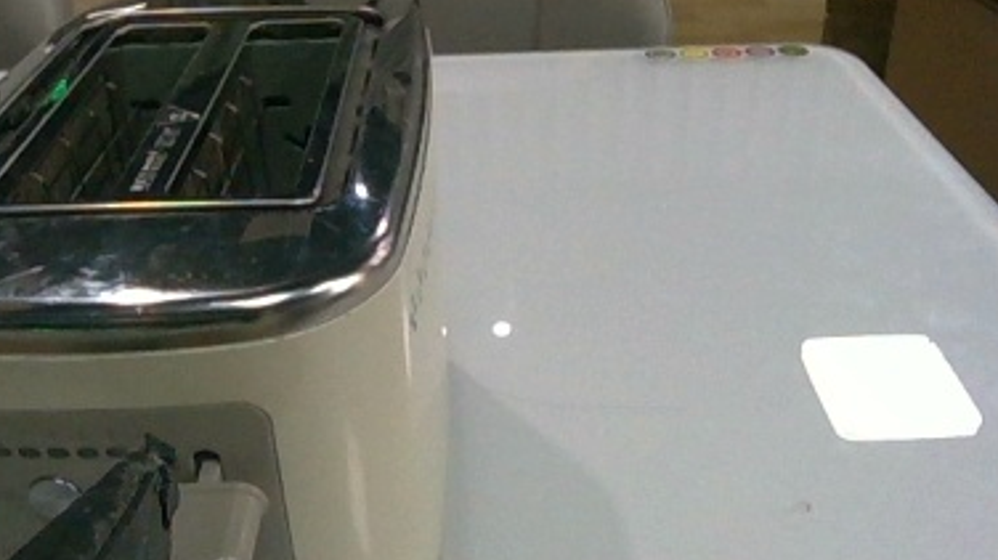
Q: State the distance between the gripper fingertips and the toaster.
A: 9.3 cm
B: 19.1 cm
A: B: 19.1 cm
